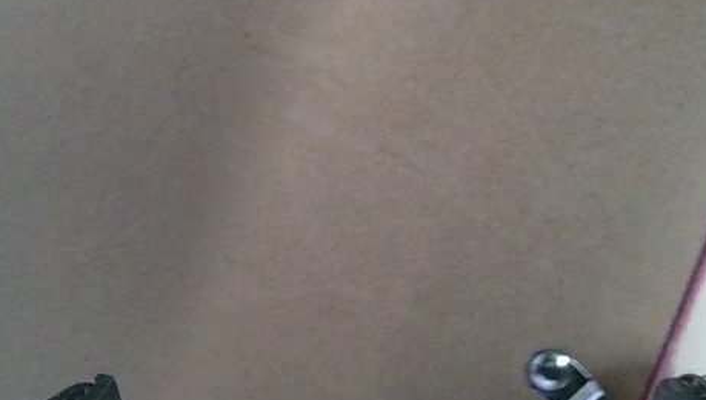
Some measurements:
As far as I can tell, the point at x=556, y=39 is 98 millimeters from the camera.
The distance from the camera to the point at x=88, y=393 comes out to 88 millimeters.
The distance from the camera to the point at x=48, y=217 comes out to 117 millimeters.
